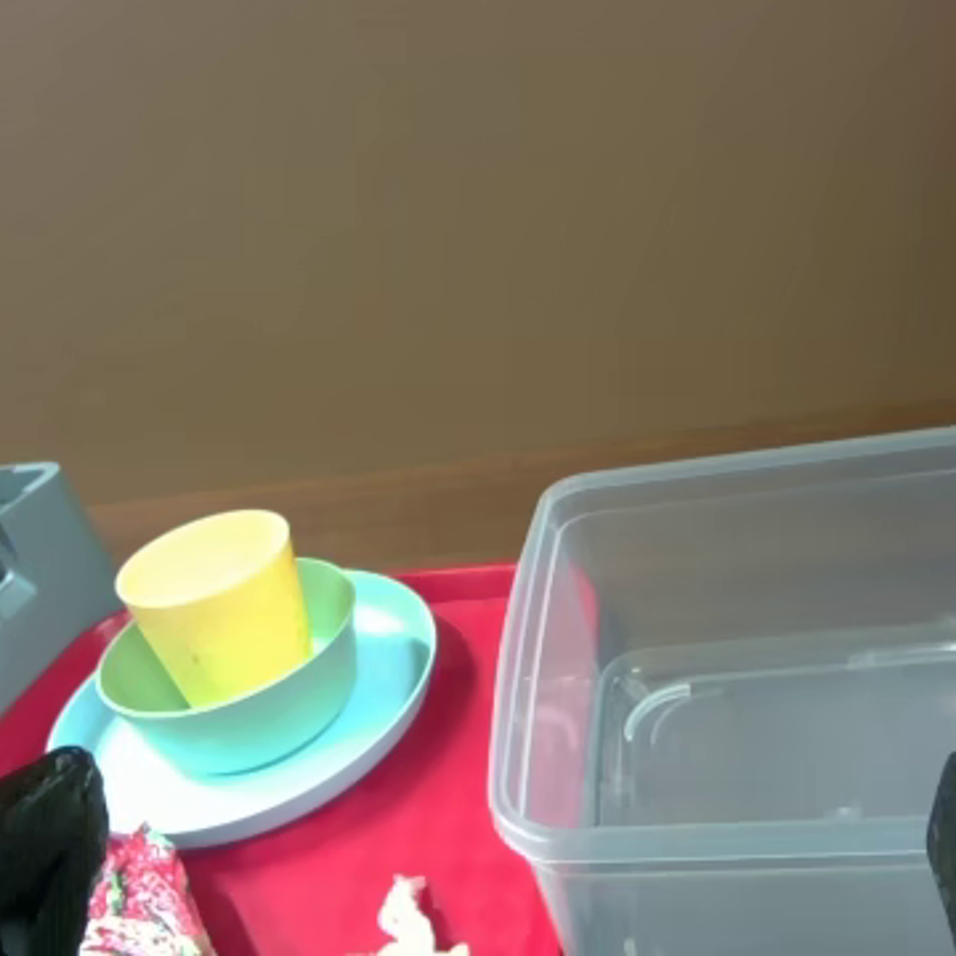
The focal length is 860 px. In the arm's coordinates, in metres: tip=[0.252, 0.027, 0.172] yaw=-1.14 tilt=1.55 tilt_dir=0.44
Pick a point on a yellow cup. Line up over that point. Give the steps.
Yellow cup: pixel (211, 585)
Going straight down, the gripper lands: below the picture
Gap right in the picture ≈ -0.148 m
Gap up in the picture ≈ 0.228 m
Picture right, in the arm's axes = (cos(yaw), sin(yaw)) = (cos(-1.14), sin(-1.14)) = (0.418, -0.909)
Picture up, in the arm's axes = (-sin(yaw), cos(yaw)) = (0.909, 0.418)
Move = gap right × picture right + gap up × picture up = -0.148 × (0.418, -0.909) + 0.228 × (0.909, 0.418) = (0.145, 0.230) m
Goal = tip + move = (0.252, 0.027) + (0.145, 0.230) = (0.397, 0.257) m
Distance to move = √(0.145² + 0.230²) = 0.272 m
Lined up to begin with (within 0.02 m)? 0.272 ≥ 0.02, so no
